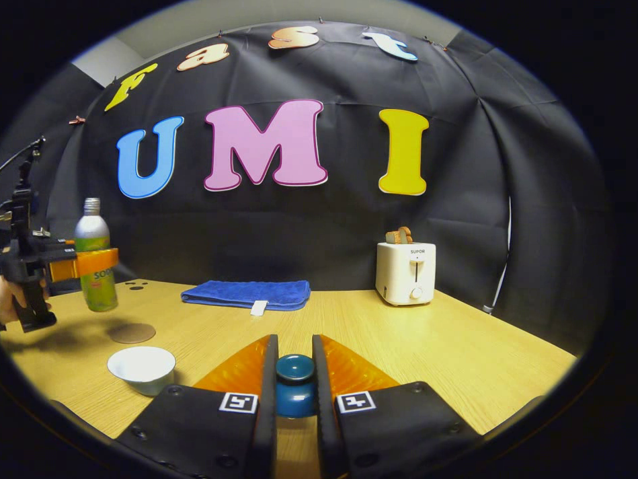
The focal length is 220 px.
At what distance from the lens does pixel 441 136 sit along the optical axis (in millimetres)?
562

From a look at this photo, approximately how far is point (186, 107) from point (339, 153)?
0.586m

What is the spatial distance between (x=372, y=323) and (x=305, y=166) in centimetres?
50.4

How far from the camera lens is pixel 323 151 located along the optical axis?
23.29 inches

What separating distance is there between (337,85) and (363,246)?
622 mm

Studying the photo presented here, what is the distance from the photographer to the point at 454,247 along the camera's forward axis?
1.984ft

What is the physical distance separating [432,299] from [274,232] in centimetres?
52.6

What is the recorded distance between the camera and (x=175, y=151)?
1.842ft

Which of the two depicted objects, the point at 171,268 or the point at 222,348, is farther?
the point at 171,268

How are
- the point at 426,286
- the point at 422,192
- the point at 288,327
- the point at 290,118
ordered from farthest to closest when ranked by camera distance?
the point at 422,192, the point at 290,118, the point at 426,286, the point at 288,327

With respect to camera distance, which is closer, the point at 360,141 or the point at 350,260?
the point at 360,141

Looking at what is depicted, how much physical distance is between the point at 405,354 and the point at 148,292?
777 mm

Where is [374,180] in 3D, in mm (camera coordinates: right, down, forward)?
(170, -201, 616)

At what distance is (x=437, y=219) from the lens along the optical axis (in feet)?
2.024

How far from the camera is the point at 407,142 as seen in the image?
1.882 feet

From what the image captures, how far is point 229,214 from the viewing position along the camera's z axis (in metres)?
0.632

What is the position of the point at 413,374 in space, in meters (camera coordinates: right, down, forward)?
(0.135, 0.200, 0.214)

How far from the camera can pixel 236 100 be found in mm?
539

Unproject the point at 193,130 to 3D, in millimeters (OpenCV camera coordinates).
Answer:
(-413, -433, 552)

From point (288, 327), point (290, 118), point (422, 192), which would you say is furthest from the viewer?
point (422, 192)

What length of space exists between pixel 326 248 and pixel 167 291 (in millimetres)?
578

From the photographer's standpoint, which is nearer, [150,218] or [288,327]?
[288,327]

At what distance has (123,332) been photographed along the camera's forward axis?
25.3 centimetres
